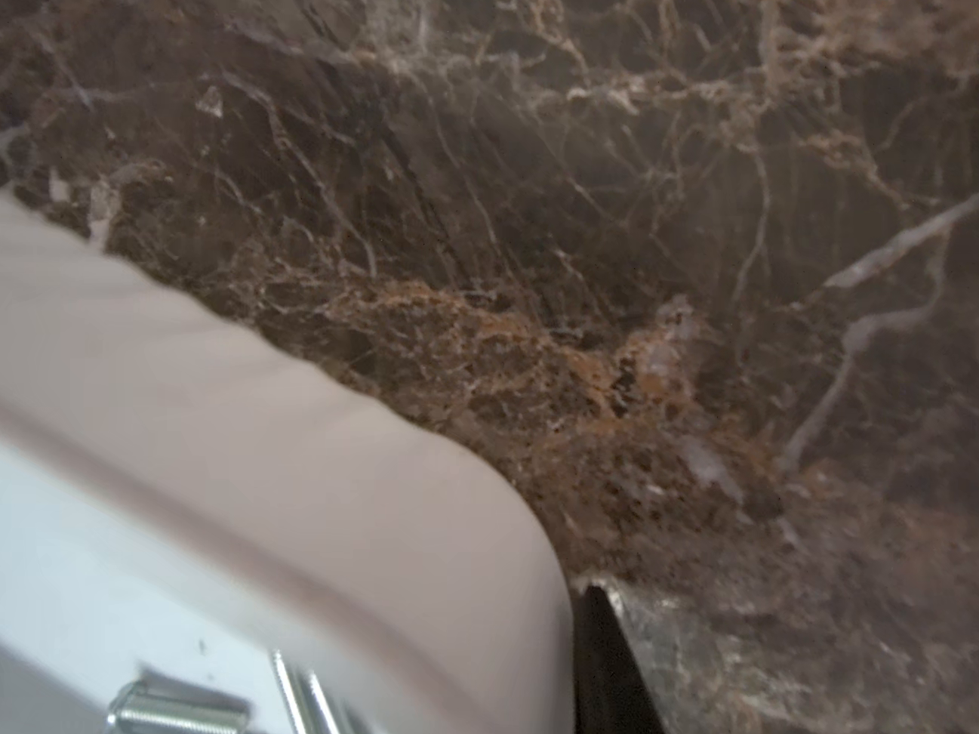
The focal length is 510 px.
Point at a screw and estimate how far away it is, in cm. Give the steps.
Position in the image: (138, 707)
Endpoints: (112, 701), (248, 717)
Size in pixels = √((248 − 112)² + (717 − 701)²) = 137 px
True size ≈ 3.5 cm
Depth = focal length × true size ÷ size in pixels = 510 × 3.5 ÷ 137 = 13.0 cm
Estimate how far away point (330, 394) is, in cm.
11.6
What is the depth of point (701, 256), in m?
0.10
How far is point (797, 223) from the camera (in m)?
0.10
